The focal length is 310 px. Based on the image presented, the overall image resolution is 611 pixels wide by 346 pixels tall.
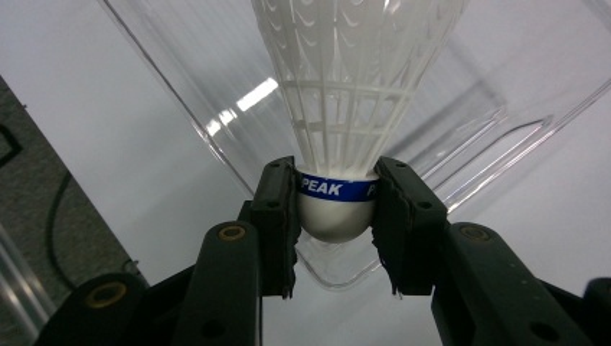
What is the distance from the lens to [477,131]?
0.645ft

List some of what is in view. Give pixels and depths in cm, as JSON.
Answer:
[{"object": "shuttlecock", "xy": [353, 108], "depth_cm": 8.0}]

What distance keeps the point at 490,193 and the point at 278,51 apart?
6.82 inches

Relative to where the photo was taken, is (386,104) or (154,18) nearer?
(386,104)

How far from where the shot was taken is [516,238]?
7.54 inches

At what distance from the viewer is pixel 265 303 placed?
18.9 cm

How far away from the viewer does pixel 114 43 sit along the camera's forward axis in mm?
200

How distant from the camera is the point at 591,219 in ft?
0.63

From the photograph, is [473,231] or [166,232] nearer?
[473,231]

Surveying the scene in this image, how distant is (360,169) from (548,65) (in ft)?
0.62

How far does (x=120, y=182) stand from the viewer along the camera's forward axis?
0.19m

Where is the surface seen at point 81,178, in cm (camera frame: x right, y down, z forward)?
(-14.1, 0.3, 19.5)

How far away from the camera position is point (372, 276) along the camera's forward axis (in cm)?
19.0

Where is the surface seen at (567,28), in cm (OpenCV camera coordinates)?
(16.9, -9.4, 20.2)

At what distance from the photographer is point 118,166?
195mm

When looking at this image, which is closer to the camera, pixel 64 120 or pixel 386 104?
pixel 386 104

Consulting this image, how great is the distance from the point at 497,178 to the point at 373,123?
15.2 cm

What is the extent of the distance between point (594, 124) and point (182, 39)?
0.27 meters
